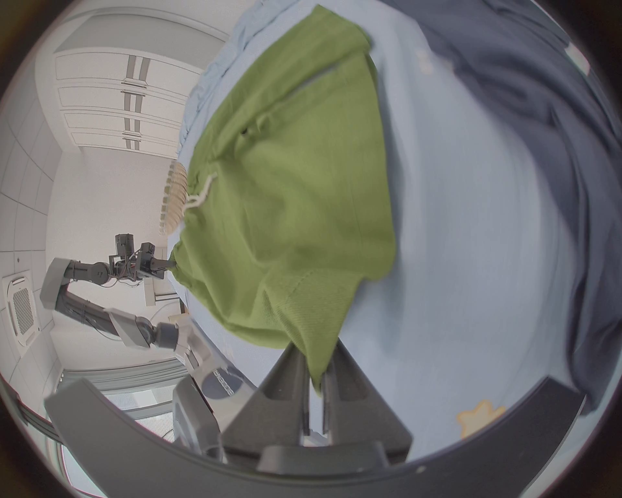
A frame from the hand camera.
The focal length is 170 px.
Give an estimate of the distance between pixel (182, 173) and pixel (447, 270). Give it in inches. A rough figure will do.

26 inches.

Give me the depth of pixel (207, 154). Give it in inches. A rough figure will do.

9 inches.

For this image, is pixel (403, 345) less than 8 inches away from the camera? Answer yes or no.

Yes.

